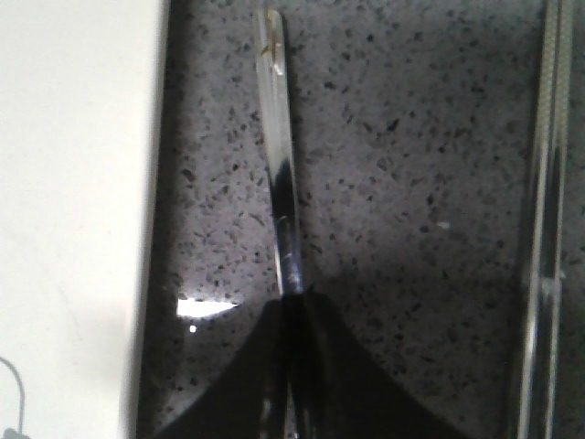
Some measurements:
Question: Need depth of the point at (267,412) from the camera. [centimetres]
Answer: 7.2 cm

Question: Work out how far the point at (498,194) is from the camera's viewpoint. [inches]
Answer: 4.9 in

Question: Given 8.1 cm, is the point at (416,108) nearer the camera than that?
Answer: nope

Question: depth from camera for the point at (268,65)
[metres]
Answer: 0.131 m

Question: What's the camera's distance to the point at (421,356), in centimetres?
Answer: 12.6 cm

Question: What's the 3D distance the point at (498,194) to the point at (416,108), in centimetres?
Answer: 3.3 cm

